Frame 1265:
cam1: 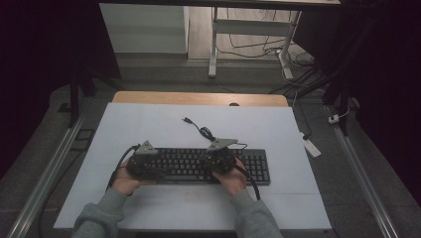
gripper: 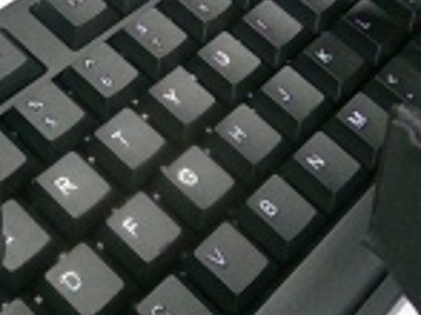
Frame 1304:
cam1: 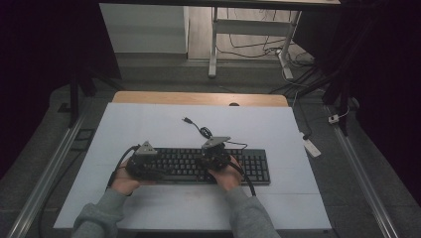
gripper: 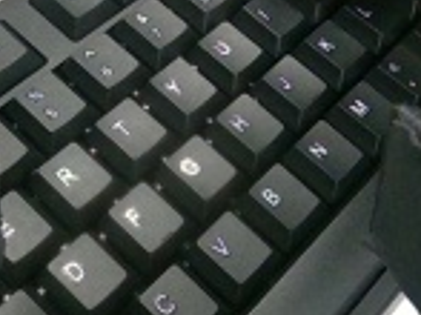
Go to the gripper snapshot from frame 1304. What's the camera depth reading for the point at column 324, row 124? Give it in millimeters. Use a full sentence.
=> Seen from the camera, the point at column 324, row 124 lies at a depth of 167mm.
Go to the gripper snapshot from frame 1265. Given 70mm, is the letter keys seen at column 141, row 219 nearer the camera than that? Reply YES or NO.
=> NO.
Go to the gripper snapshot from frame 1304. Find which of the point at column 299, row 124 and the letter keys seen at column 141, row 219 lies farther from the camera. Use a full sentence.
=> Between the point at column 299, row 124 and the letter keys seen at column 141, row 219, the one lying at greater depth is the point at column 299, row 124.
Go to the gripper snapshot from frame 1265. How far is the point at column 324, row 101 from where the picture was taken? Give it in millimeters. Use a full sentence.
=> Measured from the camera, the point at column 324, row 101 is 173mm away.
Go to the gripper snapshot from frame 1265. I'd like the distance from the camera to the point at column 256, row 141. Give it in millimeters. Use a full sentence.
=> The point at column 256, row 141 appears at a camera distance of 161mm.
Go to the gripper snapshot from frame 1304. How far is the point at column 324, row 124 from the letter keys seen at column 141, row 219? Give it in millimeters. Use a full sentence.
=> The vector from the point at column 324, row 124 to the letter keys seen at column 141, row 219 has a length of 56mm.
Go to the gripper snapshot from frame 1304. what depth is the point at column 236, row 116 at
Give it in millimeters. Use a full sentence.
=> By my estimate, the point at column 236, row 116 is 162mm from the camera.
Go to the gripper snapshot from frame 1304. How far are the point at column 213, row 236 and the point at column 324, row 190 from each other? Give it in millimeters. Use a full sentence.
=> Between the point at column 213, row 236 and the point at column 324, row 190, the distance is 33mm.
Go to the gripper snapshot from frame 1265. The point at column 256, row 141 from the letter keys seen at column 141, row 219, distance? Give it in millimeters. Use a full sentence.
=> The letter keys seen at column 141, row 219 lie at a distance from the point at column 256, row 141 of about 37mm.
